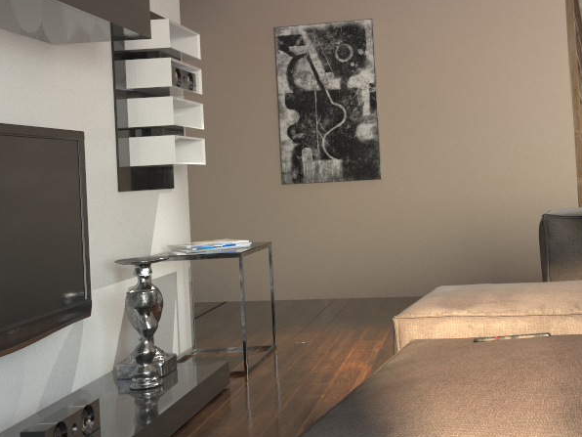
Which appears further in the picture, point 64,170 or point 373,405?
point 64,170

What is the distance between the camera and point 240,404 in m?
3.60

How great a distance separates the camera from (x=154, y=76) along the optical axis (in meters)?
4.14

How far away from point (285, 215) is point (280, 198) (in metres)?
0.13

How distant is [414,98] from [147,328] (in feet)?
10.5

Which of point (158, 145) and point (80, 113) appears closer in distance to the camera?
point (80, 113)

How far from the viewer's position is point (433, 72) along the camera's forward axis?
604 centimetres

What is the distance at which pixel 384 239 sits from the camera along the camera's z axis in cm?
624

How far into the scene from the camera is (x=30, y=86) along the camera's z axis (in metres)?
3.34

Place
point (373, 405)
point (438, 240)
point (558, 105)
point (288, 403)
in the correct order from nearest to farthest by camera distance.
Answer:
point (373, 405), point (288, 403), point (558, 105), point (438, 240)

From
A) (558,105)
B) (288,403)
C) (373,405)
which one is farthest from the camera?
(558,105)

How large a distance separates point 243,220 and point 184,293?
1.81 meters

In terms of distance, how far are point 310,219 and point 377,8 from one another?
1.63 metres

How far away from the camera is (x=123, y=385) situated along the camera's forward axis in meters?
3.63

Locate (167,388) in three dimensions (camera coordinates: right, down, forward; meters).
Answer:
(-0.46, 0.65, 3.50)

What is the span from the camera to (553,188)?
5.78m

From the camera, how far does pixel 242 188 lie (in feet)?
21.7

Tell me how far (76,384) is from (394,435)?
2.25 m

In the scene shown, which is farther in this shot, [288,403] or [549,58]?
[549,58]

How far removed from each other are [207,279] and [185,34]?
265 cm

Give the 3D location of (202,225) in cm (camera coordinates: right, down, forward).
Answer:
(-65, 5, 675)

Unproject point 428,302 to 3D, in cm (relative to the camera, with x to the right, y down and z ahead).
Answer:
(51, 32, 320)

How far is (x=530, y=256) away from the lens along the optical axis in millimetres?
5868
